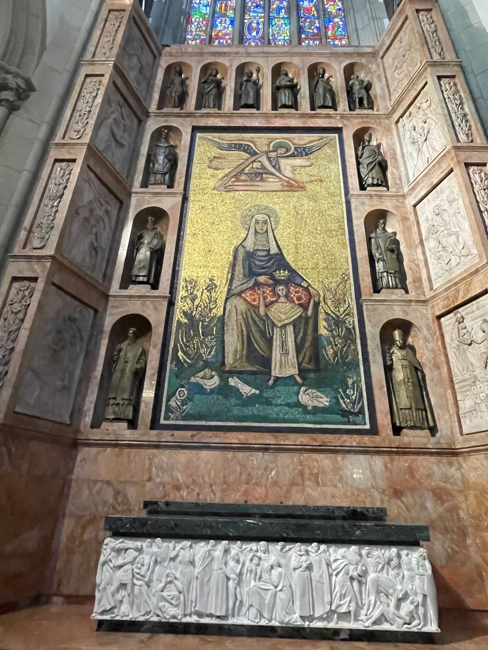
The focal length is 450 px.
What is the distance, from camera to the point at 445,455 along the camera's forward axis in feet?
16.2

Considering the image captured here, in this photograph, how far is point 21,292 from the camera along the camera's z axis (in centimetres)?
496

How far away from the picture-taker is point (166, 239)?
6.43 meters

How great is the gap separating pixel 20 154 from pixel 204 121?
291 cm

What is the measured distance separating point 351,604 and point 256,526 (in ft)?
2.97

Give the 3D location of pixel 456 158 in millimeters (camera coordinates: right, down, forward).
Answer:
(2722, -2133, 5534)

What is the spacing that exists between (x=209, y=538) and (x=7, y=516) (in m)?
1.91

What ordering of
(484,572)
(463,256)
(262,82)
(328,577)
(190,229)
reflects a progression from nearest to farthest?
1. (328,577)
2. (484,572)
3. (463,256)
4. (190,229)
5. (262,82)

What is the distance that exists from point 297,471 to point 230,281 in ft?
8.46

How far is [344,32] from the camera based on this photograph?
9347 mm

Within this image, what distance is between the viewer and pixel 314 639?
3581mm

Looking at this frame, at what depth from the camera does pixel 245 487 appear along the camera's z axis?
4.91 metres

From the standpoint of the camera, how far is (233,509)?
4190 mm

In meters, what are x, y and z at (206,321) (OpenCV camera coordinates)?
(-0.49, -0.05, 5.87)

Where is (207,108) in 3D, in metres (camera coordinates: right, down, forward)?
(-0.63, -3.81, 7.66)

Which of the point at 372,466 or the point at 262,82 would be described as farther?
the point at 262,82

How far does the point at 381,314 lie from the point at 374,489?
6.92ft

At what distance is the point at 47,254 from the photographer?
5.07 m

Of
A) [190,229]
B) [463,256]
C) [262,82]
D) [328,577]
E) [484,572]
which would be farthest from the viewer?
[262,82]

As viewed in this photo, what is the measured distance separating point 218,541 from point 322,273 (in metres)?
3.63

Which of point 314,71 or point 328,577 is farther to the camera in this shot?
point 314,71

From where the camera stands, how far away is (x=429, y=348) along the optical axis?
18.0 feet
